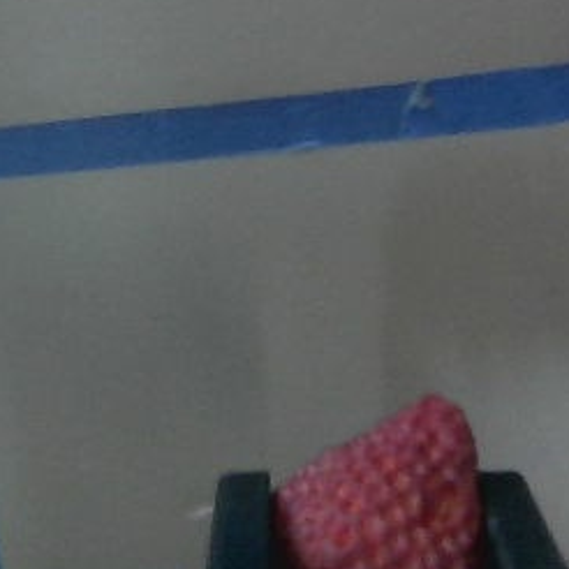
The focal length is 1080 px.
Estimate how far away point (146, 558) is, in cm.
21.0
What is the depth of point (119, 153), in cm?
19.6
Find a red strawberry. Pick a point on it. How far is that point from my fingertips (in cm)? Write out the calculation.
Where the fingertips would meet: pixel (371, 540), depth ~ 16.0 cm
Red strawberry: pixel (382, 519), depth ~ 13.6 cm
Forward = object depth - fingertip depth = 13.6 - 16.0 = -2.4 cm
Right of the fingertips ~ -0.1 cm
Down from the fingertips ~ -1.2 cm
Total distance = sqrt(forward**2 + right**2 + down**2) = sqrt((-2.4)**2 + (-0.1)**2 + (-1.2)**2) = 2.7 cm
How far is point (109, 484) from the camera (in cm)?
20.8
